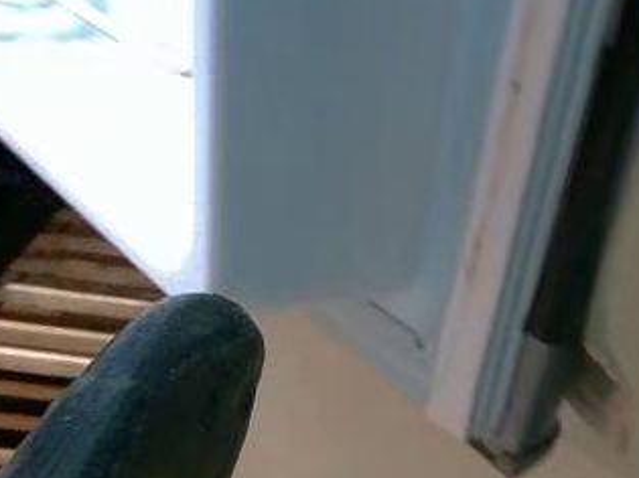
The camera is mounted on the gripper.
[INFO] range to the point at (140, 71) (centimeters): 33
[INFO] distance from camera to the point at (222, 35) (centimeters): 16
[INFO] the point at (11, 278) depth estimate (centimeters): 65
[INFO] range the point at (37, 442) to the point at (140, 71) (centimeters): 27
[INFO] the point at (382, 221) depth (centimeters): 20
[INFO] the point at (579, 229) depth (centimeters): 18
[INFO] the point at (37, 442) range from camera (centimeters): 7
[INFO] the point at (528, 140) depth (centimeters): 18
